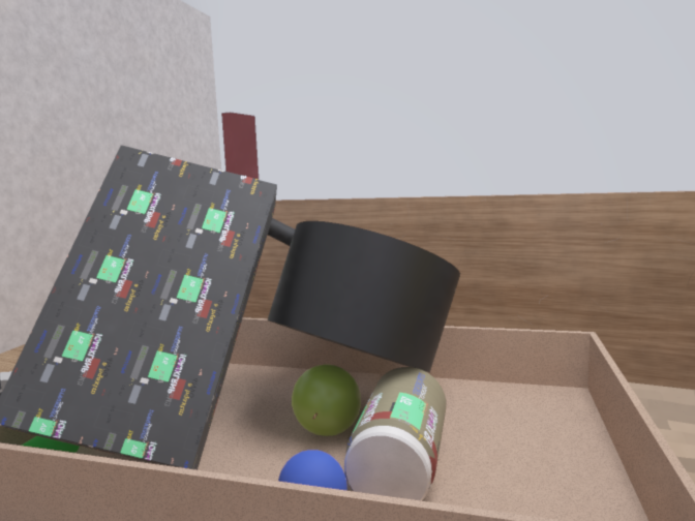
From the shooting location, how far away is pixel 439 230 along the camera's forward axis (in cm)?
99.0

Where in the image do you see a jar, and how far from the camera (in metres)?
[397,436], 0.426 metres

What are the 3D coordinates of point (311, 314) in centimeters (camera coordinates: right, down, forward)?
(-3.6, 5.4, 52.7)

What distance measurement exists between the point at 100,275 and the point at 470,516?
0.401 m

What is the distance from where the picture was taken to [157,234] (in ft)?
1.799

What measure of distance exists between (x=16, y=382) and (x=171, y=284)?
0.162 metres

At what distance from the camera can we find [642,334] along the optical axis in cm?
88.9

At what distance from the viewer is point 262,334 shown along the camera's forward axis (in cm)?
78.5

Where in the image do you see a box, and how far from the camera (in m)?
(144,312), 0.511 m

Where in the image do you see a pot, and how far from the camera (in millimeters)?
[363, 290], 521 millimeters

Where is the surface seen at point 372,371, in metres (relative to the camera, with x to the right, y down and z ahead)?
(0.035, 0.158, 0.751)

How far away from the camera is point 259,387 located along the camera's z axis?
714mm

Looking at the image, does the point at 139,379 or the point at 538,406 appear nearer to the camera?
the point at 139,379

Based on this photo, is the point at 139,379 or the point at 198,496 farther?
the point at 139,379

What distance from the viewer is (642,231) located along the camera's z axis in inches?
34.04

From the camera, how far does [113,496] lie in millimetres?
399

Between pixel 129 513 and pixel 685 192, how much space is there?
0.863 m

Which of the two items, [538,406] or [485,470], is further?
[538,406]

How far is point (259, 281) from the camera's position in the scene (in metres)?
1.165

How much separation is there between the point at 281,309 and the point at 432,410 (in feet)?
0.601
